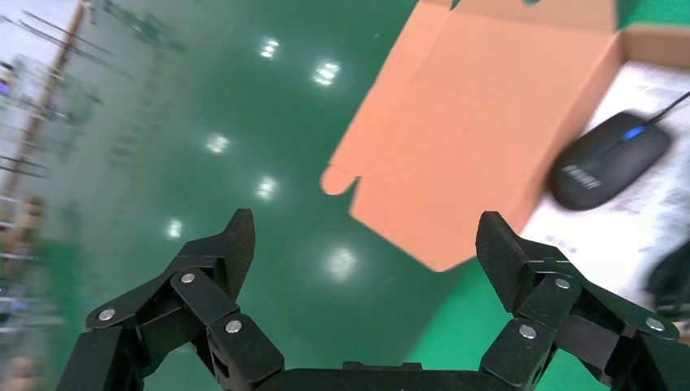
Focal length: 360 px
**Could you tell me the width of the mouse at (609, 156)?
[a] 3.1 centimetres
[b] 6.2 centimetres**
b

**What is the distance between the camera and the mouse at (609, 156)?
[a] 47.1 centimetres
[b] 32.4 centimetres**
b

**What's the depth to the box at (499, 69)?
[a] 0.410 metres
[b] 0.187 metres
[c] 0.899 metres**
a

